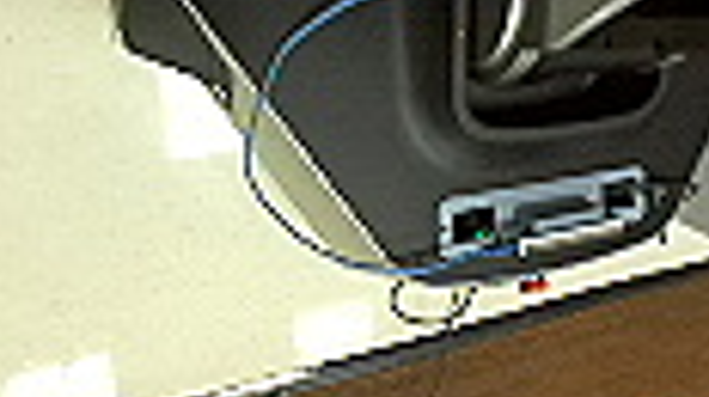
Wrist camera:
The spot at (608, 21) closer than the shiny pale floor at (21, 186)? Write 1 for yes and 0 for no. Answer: 1
